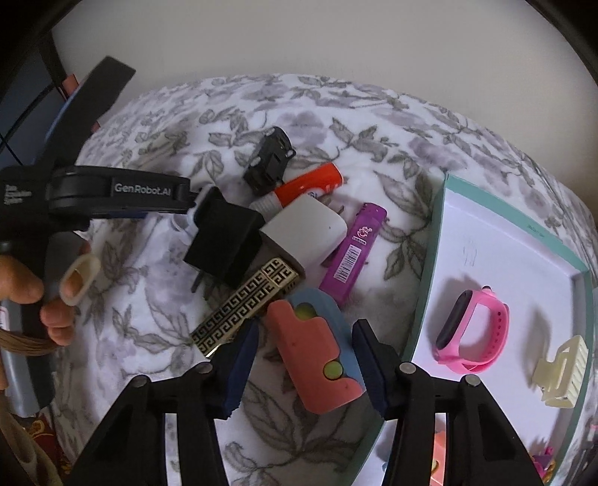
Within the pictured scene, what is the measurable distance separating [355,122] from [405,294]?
0.194 meters

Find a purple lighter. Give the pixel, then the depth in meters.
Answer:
(355, 251), 0.149 meters

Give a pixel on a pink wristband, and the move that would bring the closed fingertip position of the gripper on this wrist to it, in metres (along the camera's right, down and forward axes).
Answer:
(471, 329), offset (0.115, 0.009, -0.006)

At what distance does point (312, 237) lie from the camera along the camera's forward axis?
0.455ft

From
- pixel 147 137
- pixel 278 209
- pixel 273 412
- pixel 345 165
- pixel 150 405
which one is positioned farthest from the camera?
pixel 147 137

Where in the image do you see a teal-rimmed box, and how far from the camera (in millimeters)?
[430,262], 129 millimeters

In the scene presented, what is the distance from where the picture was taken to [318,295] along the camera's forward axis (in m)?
0.132

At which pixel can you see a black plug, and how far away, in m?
(221,239), 0.141 m

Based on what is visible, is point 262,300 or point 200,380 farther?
point 262,300

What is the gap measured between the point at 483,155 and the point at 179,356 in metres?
0.376

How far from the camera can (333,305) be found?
13.1 centimetres

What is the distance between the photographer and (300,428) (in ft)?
0.375

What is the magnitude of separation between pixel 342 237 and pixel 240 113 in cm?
24.4

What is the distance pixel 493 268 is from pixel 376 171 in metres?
0.134

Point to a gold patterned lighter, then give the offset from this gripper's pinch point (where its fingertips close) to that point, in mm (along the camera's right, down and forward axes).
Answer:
[243, 310], offset (-37, -8, 4)

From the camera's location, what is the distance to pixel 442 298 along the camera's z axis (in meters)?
0.136

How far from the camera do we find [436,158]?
7.57 inches

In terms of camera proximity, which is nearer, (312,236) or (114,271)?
(312,236)

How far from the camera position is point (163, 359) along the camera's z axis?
13.7cm

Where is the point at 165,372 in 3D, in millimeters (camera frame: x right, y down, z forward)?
(-101, 79, 132)

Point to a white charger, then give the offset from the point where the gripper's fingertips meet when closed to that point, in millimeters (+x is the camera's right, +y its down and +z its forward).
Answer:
[307,236], offset (1, -53, 10)

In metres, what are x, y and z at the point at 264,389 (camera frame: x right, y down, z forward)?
(-0.024, 0.078, 0.126)

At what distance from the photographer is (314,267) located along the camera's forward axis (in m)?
0.147
